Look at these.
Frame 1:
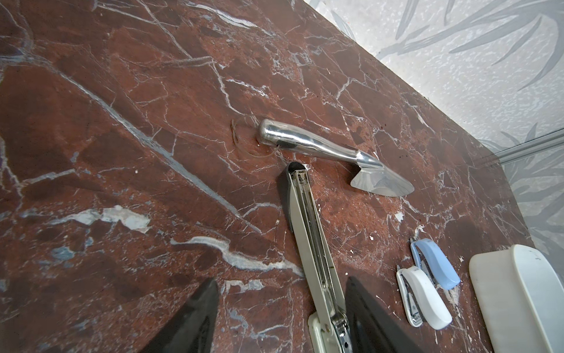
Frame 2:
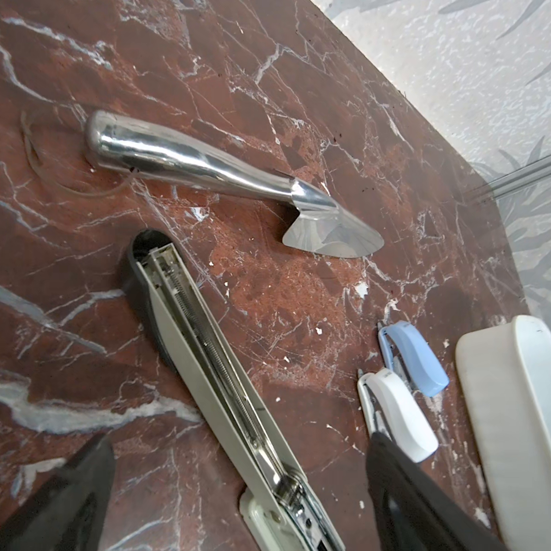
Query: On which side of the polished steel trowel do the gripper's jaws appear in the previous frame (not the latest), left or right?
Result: left
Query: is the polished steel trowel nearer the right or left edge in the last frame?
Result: left
